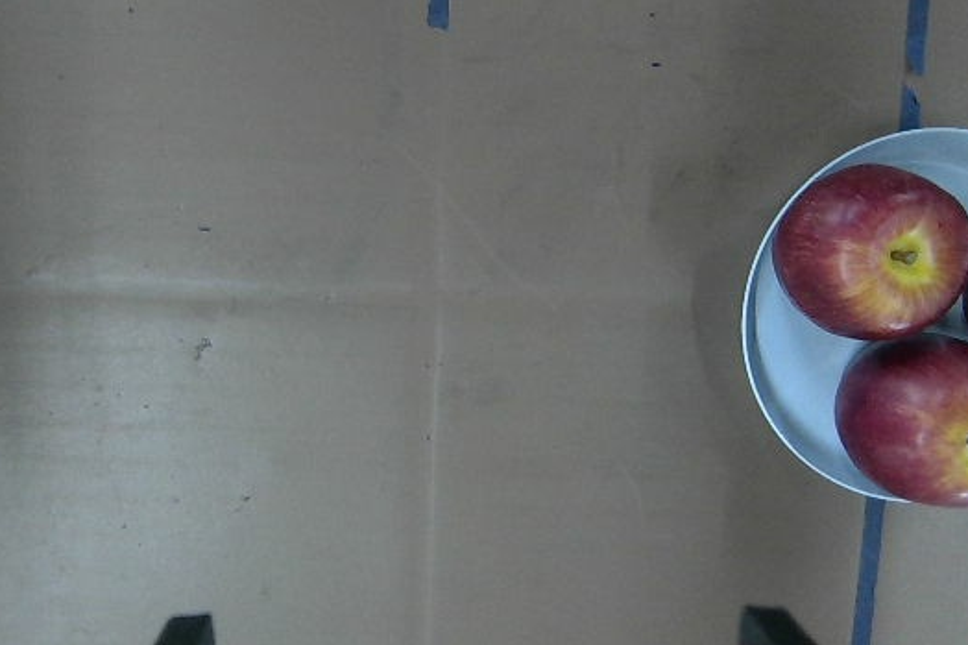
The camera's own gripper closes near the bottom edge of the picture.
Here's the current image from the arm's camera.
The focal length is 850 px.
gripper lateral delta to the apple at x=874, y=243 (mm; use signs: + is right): 183
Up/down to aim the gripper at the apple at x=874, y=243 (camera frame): up
